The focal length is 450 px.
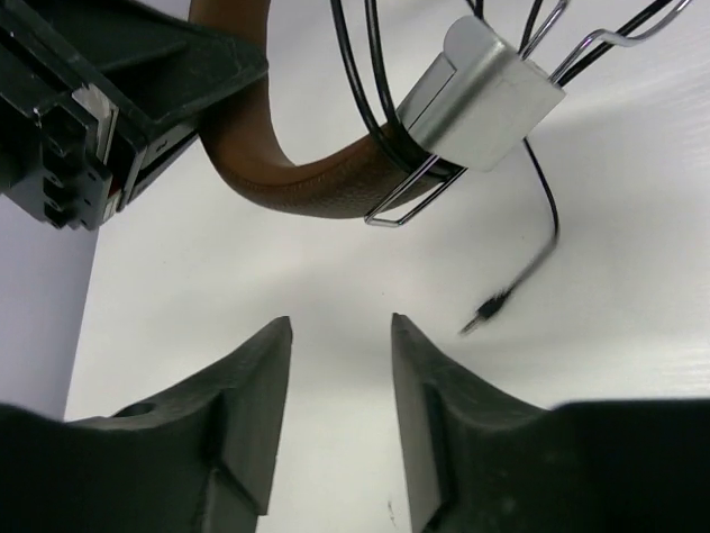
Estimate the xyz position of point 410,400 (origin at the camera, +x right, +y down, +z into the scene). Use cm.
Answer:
(1.2, 2.8, 9.3)

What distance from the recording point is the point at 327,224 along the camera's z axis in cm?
34.1

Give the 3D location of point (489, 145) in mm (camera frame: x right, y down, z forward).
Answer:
(30, -27, 98)

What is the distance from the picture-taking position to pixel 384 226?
1.016 feet

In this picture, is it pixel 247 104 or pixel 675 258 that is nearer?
pixel 247 104

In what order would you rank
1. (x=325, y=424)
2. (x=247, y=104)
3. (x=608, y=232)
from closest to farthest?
(x=247, y=104), (x=608, y=232), (x=325, y=424)

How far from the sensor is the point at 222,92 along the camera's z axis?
156 mm

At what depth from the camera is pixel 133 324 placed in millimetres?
462

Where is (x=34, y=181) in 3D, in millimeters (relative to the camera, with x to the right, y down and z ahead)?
(-101, -27, 138)

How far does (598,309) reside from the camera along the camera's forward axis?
0.22 meters

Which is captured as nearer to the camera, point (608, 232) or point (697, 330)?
point (697, 330)

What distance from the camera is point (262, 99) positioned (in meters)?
0.18

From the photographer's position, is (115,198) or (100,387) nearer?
(115,198)

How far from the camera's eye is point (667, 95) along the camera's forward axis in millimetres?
228

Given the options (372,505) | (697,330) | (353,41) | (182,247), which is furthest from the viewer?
(182,247)

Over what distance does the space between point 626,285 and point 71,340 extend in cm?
63.4

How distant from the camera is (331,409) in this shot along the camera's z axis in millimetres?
295

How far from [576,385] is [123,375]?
41.9 centimetres

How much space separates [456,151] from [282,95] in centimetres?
36.1

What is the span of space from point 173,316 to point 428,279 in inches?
10.53

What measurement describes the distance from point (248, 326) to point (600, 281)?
256 millimetres

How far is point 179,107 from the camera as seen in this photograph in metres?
0.14

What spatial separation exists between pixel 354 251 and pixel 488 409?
251mm
